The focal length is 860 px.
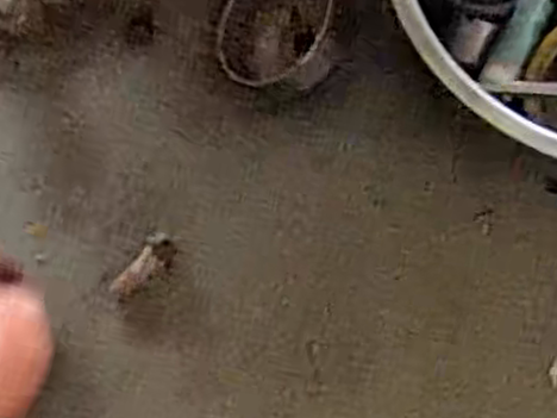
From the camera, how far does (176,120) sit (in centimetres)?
56.3

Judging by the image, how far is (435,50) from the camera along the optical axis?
1.453 ft

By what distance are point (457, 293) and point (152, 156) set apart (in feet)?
0.681

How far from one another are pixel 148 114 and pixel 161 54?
4.2 centimetres

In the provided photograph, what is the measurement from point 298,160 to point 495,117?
0.150 meters

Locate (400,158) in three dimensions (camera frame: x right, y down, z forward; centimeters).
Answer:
(7.7, -3.1, 54.6)

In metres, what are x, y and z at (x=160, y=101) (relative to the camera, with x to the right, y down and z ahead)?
(-0.074, -0.067, 0.567)

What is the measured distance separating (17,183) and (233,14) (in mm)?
169

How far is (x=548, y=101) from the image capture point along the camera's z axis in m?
0.480

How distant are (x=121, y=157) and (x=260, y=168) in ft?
0.280

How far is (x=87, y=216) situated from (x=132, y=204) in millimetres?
28

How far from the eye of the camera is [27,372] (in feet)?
1.375

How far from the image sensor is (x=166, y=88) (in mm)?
569

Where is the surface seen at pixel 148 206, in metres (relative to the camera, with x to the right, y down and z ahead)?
(-0.078, -0.001, 0.540)

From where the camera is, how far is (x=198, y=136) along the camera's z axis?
56.0cm

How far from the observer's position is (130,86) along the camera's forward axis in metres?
0.571

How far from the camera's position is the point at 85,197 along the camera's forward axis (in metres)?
0.546

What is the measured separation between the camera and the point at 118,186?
0.547 m
